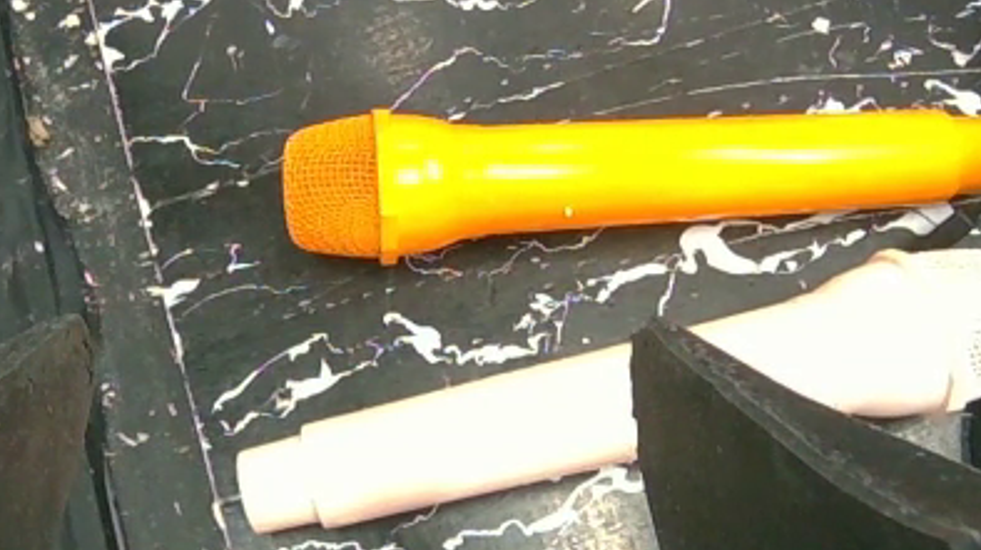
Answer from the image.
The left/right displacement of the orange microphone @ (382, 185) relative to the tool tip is 0.006 meters right.
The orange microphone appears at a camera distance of 0.292 meters.
